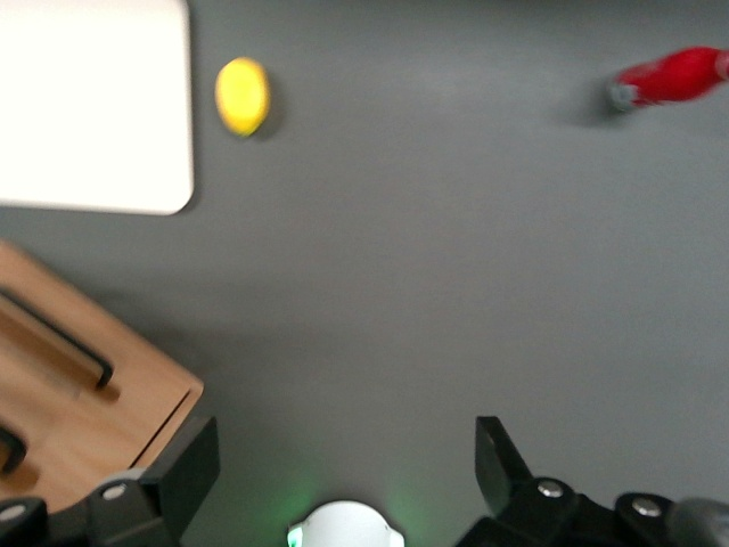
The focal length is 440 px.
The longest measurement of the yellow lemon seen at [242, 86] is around 9cm.
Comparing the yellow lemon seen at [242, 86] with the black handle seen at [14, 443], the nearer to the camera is the black handle.
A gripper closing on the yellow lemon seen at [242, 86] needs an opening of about 6cm.
